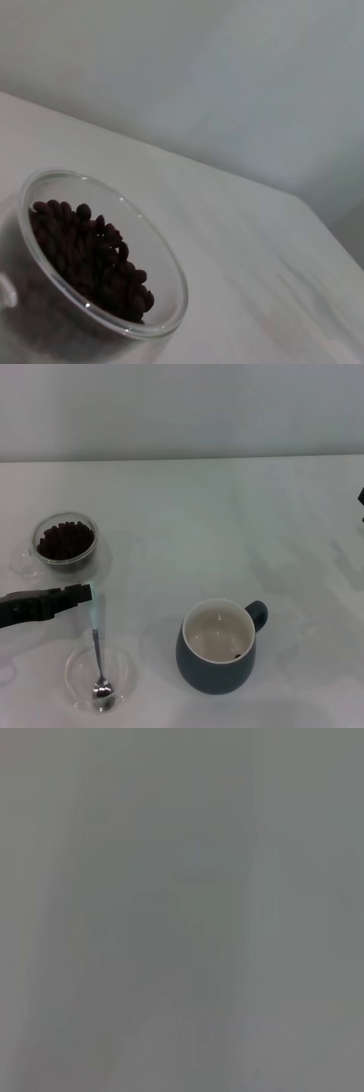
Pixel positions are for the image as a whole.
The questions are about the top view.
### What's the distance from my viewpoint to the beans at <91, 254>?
0.211 m.

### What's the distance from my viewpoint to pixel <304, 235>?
0.739 m.

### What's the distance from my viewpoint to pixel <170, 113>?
0.543 m.

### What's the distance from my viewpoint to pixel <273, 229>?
0.654 m.

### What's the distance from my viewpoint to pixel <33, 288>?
0.165 m.

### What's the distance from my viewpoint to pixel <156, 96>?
0.509 m.

